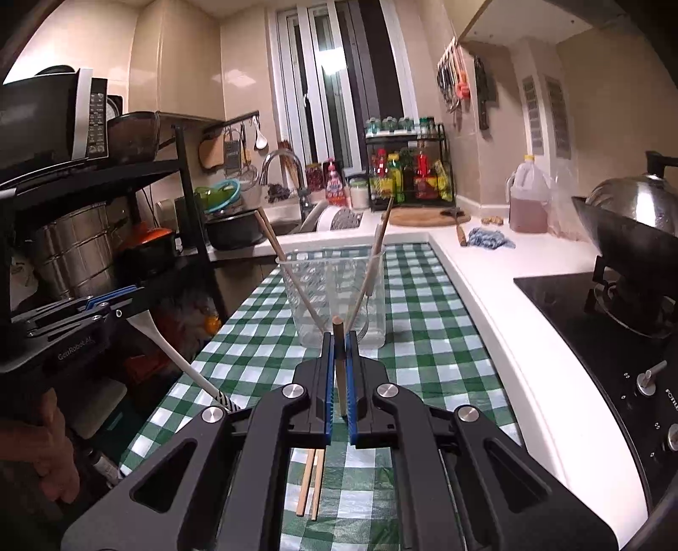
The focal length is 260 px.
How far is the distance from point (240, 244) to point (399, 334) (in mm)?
667

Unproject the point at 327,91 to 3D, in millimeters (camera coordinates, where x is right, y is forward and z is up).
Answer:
(-63, 1217, 1067)

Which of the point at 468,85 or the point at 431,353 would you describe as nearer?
the point at 431,353

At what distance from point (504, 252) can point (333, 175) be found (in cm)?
95.3

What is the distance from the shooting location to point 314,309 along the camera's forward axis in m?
0.396

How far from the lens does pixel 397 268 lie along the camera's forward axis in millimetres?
677

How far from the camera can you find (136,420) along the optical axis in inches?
20.42

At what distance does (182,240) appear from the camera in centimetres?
103.2

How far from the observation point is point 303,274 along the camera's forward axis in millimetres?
370

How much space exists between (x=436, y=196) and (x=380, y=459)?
1.144 m

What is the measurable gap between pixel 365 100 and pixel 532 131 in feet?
3.025

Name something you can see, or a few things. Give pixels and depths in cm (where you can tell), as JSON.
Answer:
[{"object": "checked tablecloth", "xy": [428, 339], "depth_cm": 39.4}, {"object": "wooden chopstick", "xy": [338, 365]}, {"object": "white spoon", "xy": [170, 348]}]

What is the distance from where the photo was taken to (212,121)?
1.161 m

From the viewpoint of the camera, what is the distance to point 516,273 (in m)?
0.433

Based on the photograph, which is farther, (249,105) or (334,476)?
(249,105)

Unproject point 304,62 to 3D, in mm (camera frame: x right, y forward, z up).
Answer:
(-202, 1151, 1277)

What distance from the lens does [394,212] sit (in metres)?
1.027

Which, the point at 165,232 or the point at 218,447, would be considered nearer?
the point at 218,447
